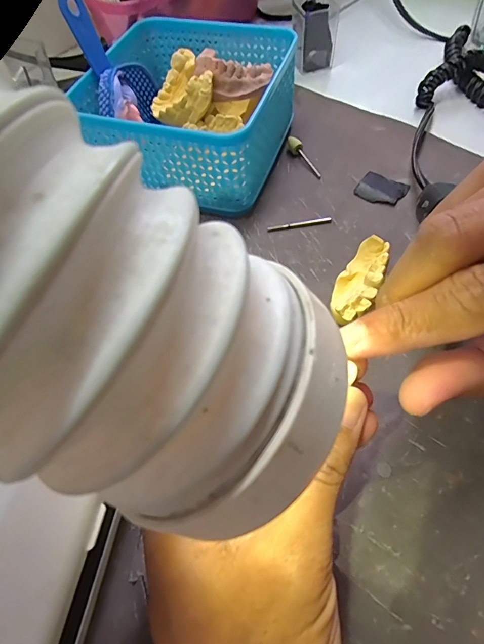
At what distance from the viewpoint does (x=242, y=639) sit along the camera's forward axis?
9.5 cm

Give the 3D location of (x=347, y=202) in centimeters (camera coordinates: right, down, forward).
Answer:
(7.5, -8.5, 26.6)

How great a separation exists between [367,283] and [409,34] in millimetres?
337

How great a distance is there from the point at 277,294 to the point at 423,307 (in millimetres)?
67

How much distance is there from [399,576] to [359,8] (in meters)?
0.54

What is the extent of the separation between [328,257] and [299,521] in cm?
17.5

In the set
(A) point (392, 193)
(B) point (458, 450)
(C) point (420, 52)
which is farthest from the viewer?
(C) point (420, 52)

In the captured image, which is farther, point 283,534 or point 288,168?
point 288,168

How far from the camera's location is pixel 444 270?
11.4 cm

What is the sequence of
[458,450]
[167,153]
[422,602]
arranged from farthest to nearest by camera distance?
[167,153] > [458,450] > [422,602]

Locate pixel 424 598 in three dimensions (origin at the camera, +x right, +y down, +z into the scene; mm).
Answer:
(74, 113, 152)

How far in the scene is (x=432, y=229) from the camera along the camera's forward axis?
113mm

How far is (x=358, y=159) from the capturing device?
0.28 m

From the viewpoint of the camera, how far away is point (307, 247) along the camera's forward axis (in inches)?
9.79

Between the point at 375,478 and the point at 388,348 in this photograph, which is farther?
the point at 375,478

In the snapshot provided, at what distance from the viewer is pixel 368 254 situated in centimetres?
21.8

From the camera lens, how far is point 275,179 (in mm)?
284

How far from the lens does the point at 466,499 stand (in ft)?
0.56

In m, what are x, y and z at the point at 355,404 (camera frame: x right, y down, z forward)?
(0.037, 0.027, 0.121)

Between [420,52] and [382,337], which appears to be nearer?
[382,337]

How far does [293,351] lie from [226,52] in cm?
31.6

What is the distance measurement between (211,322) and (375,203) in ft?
0.81

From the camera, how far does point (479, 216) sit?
0.11 m
